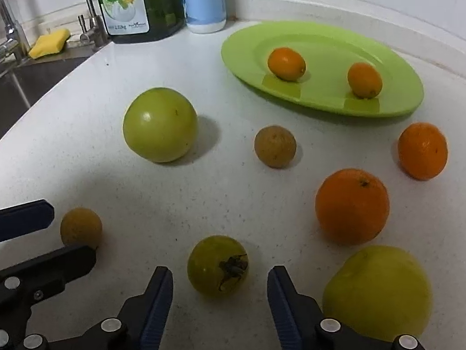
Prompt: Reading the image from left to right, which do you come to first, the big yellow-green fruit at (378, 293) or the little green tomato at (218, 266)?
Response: The little green tomato.

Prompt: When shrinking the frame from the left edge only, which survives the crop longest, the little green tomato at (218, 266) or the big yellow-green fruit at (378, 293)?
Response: The big yellow-green fruit.

